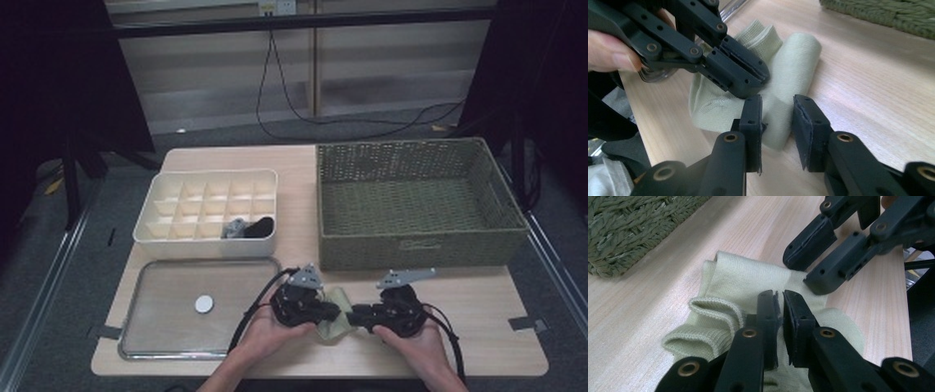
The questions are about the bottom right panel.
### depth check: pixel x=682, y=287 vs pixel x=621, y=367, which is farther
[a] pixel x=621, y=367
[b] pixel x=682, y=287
b

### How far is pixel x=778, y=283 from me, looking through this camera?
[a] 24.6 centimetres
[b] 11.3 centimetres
b

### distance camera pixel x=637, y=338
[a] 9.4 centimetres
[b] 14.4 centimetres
a

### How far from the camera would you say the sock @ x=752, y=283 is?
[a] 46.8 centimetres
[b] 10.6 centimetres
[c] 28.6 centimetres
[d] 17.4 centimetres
b

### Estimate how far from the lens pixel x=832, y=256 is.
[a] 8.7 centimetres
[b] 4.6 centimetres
a

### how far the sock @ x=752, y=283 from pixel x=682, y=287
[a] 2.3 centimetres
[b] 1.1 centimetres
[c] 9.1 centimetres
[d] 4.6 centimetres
d

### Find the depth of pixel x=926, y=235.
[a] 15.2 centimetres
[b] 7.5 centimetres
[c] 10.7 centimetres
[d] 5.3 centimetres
b

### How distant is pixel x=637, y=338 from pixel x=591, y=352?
1.9 centimetres.

